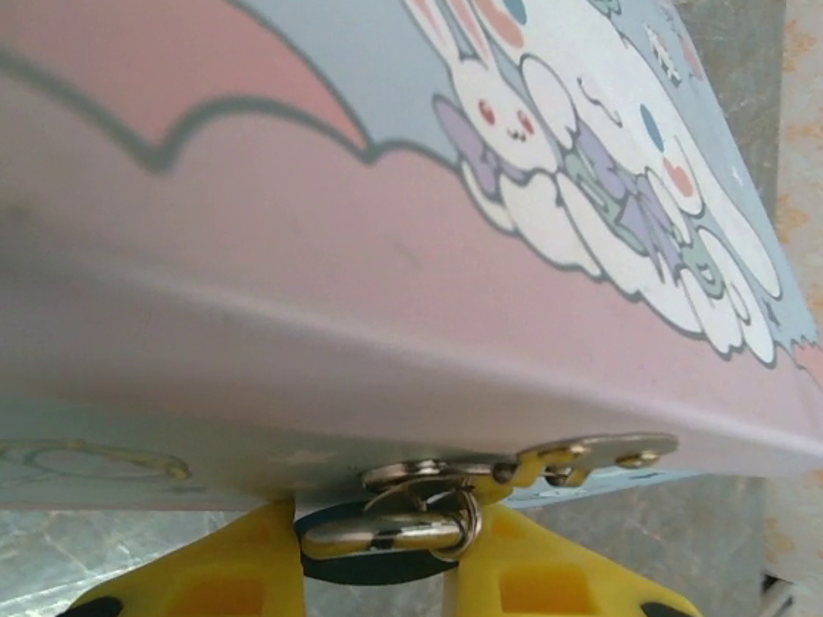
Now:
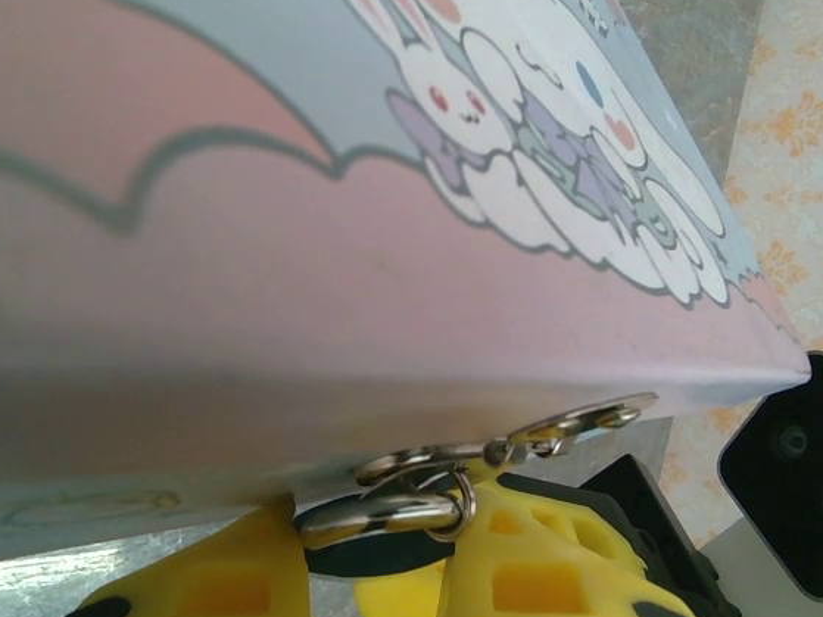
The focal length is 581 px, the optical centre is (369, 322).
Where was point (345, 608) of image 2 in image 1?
[391, 612]
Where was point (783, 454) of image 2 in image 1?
out of view
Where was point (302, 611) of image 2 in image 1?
on the gripper
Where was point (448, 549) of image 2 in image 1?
on the gripper
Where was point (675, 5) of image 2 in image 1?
out of view
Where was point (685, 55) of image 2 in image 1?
out of view
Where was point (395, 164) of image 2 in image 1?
moved
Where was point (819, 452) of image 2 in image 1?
out of view
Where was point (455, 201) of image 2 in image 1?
moved
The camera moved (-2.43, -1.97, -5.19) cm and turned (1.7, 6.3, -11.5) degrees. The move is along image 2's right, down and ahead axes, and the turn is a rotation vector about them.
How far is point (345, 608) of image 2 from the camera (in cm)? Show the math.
Match in image 1: (391, 612)
Lens distortion: small
Corrected for the turn = (391, 612) rotated by (-1.7, -6.3, 11.5) degrees = (266, 628)
Shift in x = 266 - 345 = -79 px
Pixels from centre = 266 - 369 = -103 px
Depth = (focal length * move right - pixels from centre * move ahead) / shift = (581 * (-2.43) - (-103) * (-5.19)) / (-79) = (-1411.83 - 534.57) / (-79) = -1946.4 / (-79) = 24.6 cm
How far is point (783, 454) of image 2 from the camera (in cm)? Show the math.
Match in image 1: out of view, so can't triangulate
Depth by eye ~ 13.3 cm
